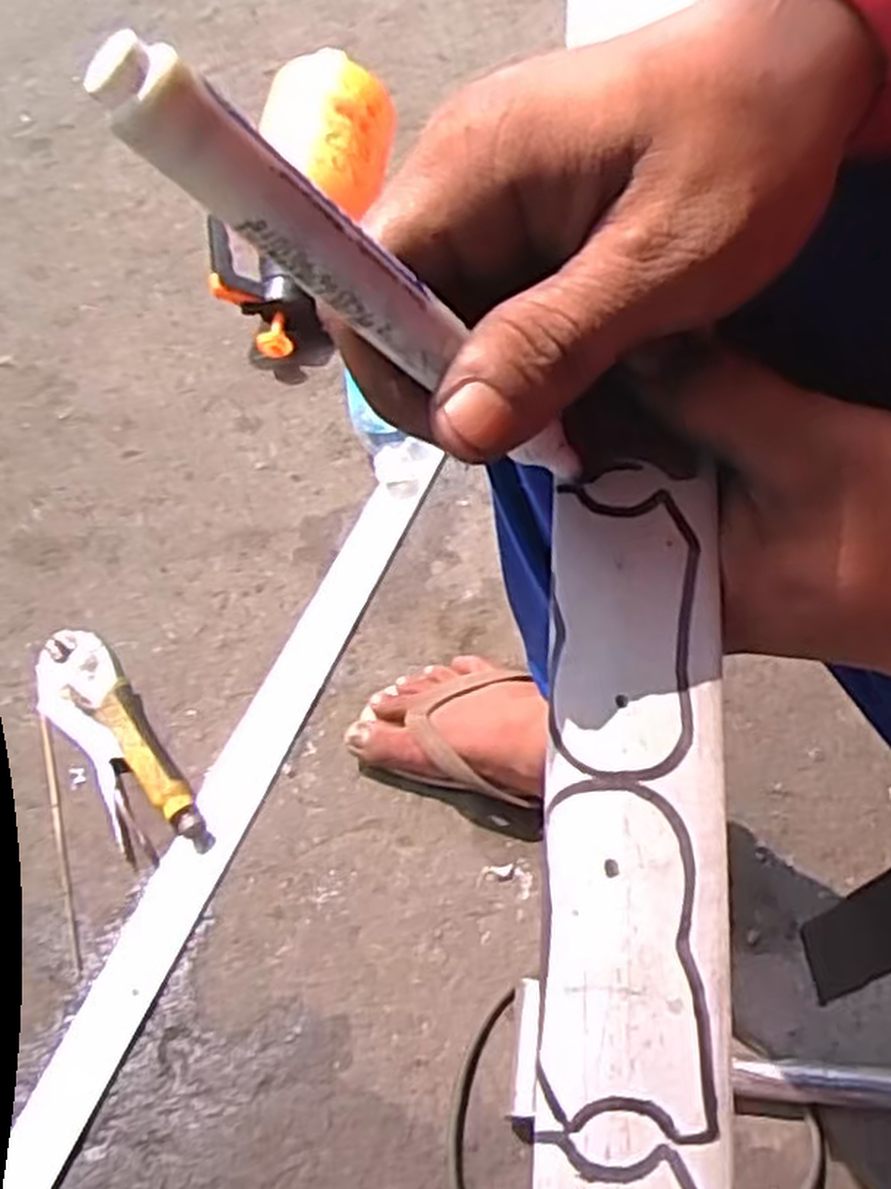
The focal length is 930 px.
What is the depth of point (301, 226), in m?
0.169
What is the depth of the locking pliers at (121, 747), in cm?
69.2
